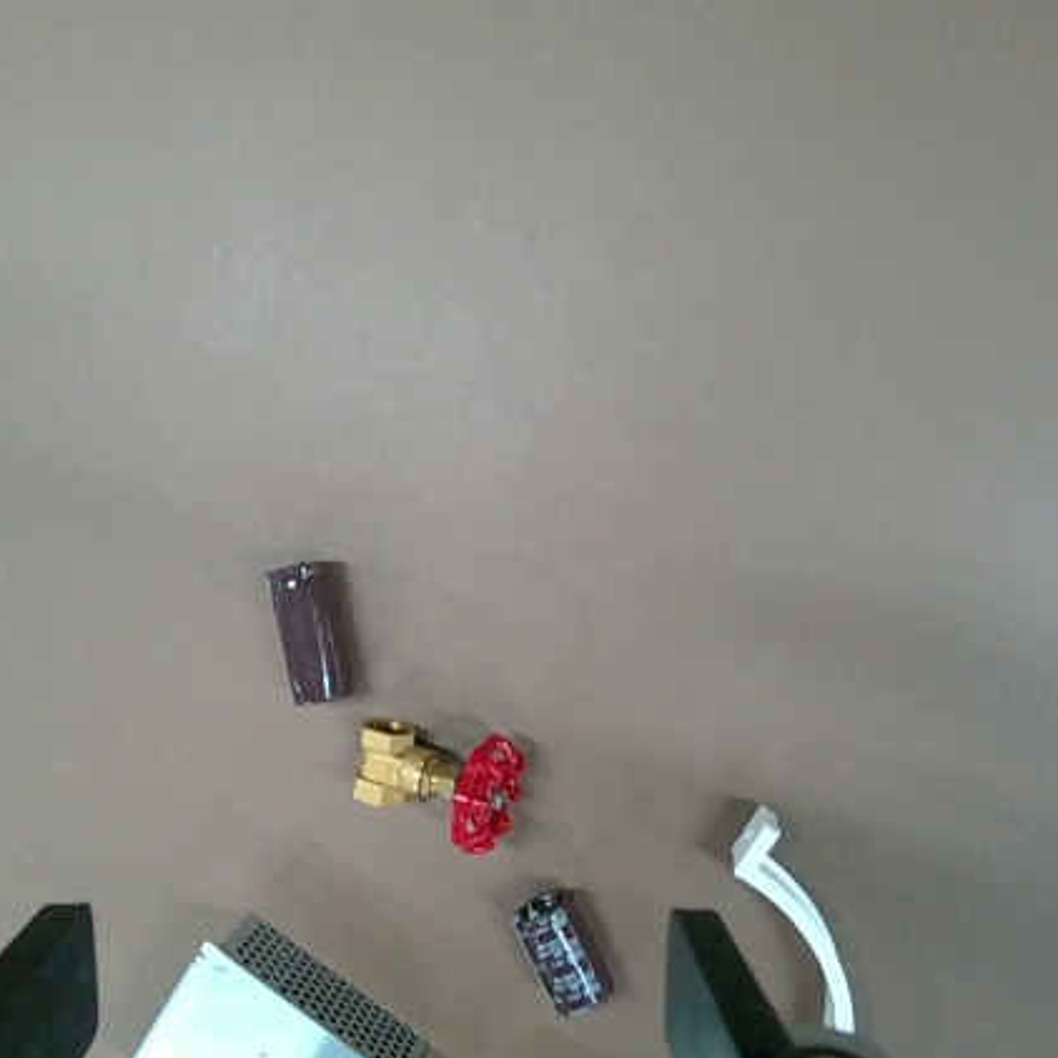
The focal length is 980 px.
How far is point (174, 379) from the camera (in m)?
0.450
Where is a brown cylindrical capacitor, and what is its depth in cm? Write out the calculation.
Location: (309, 592)
Edge pixels: (301, 562), (329, 700)
Span in pixels = sqrt((329 - 301)^2 + (700 - 562)^2) = 141 px
Actual span ≈ 6.2 cm
Depth = focal length * actual span / span in pixels = 980 * 6.2 / 141 = 43.1 cm
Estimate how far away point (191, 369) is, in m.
0.448
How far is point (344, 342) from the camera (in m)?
0.431
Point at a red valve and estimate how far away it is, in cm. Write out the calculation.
Location: (487, 788)
Edge pixels: (466, 850), (508, 742)
Span in pixels = sqrt((508 - 466)^2 + (850 - 742)^2) = 116 px
Actual span ≈ 4.8 cm
Depth = focal length * actual span / span in pixels = 980 * 4.8 / 116 = 40.6 cm
